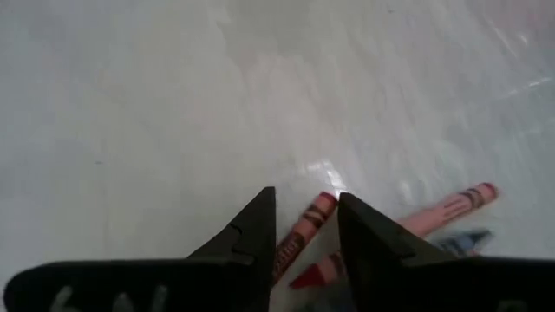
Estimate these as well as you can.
[INFO] TCP aim correction toward the red crayon (centimeters; count right and up as positive): -0.4, -0.6
